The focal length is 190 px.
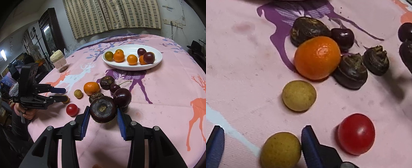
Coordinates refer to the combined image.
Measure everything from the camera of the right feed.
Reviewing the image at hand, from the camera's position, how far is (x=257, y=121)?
13.8 centimetres

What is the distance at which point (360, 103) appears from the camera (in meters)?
0.183

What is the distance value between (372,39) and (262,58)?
0.563 feet

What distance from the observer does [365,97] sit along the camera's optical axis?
0.626 feet

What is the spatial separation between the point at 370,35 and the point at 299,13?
0.112 m

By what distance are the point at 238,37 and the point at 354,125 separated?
0.457 ft

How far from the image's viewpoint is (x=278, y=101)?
0.154m

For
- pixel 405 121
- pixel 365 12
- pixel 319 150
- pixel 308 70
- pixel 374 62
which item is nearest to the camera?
pixel 319 150

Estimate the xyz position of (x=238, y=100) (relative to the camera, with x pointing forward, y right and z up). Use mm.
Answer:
(143, -54, -13)

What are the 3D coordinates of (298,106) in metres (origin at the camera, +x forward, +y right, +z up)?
(0.144, -0.008, -0.017)

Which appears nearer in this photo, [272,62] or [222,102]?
[222,102]

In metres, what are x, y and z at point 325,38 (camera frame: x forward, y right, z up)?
(0.170, 0.016, 0.041)

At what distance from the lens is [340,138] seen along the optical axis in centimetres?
14.1

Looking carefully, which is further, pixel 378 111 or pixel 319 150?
pixel 378 111

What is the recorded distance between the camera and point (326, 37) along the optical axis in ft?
0.560

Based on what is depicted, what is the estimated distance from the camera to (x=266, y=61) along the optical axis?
17.8 centimetres

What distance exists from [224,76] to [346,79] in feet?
0.362

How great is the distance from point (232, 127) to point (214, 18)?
0.444ft

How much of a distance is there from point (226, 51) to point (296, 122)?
0.094 metres

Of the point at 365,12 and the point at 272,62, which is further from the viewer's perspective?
the point at 365,12

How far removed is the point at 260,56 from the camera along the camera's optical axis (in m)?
0.180

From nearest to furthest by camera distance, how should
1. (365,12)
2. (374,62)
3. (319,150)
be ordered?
(319,150), (374,62), (365,12)

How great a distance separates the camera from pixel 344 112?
0.170 metres
